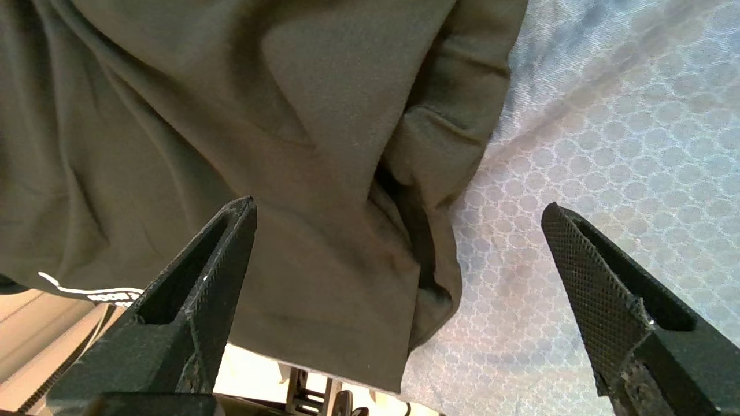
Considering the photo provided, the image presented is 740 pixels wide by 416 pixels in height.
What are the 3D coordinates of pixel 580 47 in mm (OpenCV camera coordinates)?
(62, -49, 110)

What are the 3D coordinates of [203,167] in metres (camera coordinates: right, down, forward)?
(-0.083, -0.022, 0.185)

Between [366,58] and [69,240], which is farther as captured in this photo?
[69,240]

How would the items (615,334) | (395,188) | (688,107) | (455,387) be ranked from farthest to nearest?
(455,387)
(395,188)
(688,107)
(615,334)

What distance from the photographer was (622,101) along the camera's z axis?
11.6 cm

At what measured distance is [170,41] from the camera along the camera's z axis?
139 mm

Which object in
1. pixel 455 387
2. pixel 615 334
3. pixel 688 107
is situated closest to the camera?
pixel 615 334

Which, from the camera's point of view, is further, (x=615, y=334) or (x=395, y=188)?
(x=395, y=188)

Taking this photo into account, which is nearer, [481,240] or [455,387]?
[481,240]

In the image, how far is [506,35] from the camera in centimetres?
11.3

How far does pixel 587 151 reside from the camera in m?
0.128

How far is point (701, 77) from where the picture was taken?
10.6 cm

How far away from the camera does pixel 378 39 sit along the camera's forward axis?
0.382 feet

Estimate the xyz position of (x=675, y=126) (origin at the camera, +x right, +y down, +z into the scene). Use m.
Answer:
(0.095, -0.027, 0.115)

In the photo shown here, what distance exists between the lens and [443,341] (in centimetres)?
20.4

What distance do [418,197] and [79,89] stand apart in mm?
169

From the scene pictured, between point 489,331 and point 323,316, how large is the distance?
89 mm

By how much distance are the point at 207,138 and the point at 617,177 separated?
16.5 centimetres

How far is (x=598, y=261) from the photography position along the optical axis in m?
0.085

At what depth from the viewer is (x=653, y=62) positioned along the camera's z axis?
10.8cm

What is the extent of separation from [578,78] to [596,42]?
1.1cm

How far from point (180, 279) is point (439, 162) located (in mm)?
86

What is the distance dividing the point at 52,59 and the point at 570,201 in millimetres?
234
